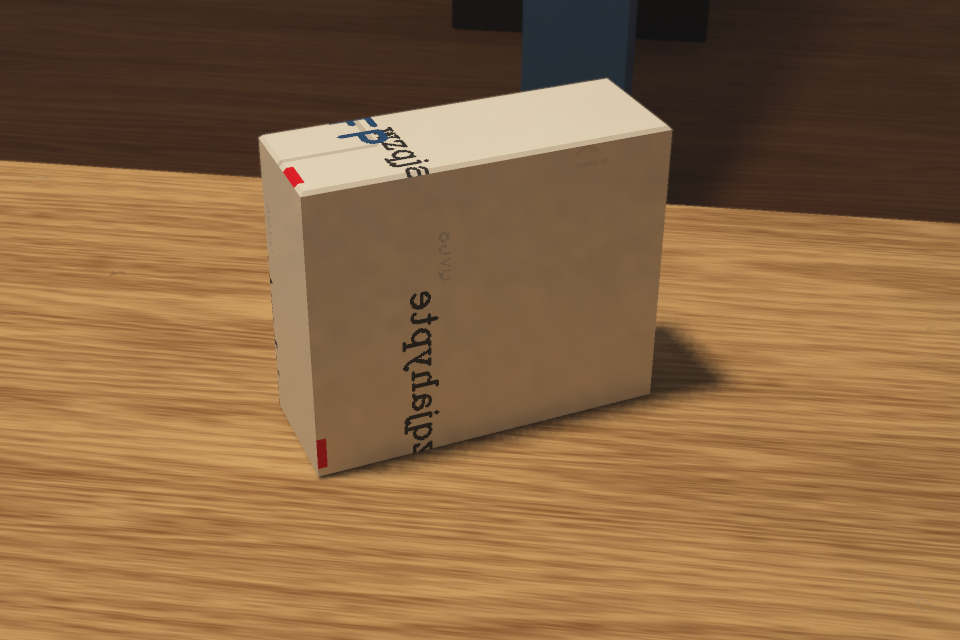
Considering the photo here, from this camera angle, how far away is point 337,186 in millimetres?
286

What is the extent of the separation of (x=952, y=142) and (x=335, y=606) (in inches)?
71.54

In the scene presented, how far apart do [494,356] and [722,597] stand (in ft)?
0.24

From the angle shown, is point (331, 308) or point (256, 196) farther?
point (256, 196)

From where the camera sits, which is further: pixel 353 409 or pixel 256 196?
pixel 256 196

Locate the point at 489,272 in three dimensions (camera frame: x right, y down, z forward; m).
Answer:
(0.002, -0.010, 0.311)

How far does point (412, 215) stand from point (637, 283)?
0.06m

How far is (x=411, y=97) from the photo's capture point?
81.33 inches

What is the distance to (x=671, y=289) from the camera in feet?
1.28

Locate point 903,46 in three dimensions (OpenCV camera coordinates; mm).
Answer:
(656, -424, 2248)

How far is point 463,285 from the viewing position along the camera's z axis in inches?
12.19

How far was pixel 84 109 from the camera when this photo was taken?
79.58 inches

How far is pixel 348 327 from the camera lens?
0.30 metres

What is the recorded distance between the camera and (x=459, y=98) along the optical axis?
206.4 centimetres

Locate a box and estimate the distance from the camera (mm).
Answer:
(463, 268), 308 mm

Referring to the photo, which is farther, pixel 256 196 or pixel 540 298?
pixel 256 196

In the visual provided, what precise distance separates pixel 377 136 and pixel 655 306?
0.08 metres

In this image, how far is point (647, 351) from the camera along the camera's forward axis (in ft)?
1.12
